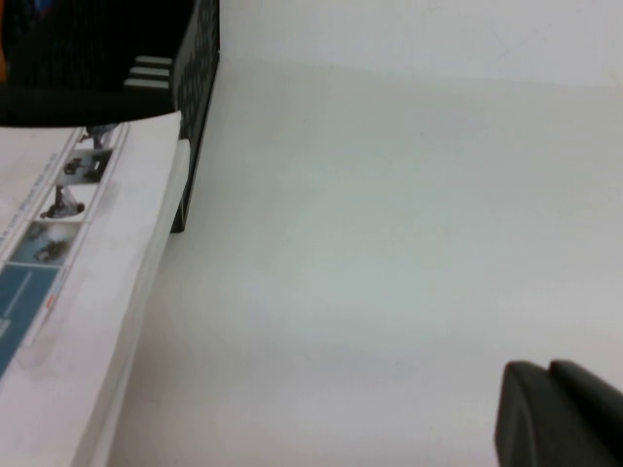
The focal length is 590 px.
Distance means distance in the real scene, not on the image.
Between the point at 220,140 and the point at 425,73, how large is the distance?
0.242 meters

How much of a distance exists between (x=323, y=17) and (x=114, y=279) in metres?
0.392

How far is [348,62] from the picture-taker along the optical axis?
58.1cm

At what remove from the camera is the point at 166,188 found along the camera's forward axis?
0.975 ft

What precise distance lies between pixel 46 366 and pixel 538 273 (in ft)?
0.972

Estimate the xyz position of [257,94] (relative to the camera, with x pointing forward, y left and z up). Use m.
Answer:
(0.522, 0.046, 0.134)

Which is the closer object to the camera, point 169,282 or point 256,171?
point 169,282

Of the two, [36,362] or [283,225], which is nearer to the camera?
[36,362]

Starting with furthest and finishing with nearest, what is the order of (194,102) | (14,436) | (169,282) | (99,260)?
(194,102), (169,282), (99,260), (14,436)

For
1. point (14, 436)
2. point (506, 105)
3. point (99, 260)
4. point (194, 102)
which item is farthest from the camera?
point (506, 105)

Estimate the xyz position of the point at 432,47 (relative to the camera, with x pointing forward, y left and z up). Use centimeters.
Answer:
(57.0, -11.8, 19.1)

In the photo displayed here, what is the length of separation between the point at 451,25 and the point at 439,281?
0.302 meters

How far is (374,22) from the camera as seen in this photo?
556 millimetres

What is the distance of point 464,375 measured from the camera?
31.4 centimetres

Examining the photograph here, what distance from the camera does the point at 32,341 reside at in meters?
0.219

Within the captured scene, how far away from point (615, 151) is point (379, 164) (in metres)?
0.217

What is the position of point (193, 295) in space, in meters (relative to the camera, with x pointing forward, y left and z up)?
(0.335, 0.066, -0.028)

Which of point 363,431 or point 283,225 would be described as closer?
point 363,431

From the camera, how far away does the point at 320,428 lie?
0.280m

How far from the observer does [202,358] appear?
0.302 m

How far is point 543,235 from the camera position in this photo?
1.355 feet

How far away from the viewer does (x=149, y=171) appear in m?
0.303

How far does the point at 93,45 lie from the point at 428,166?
280mm
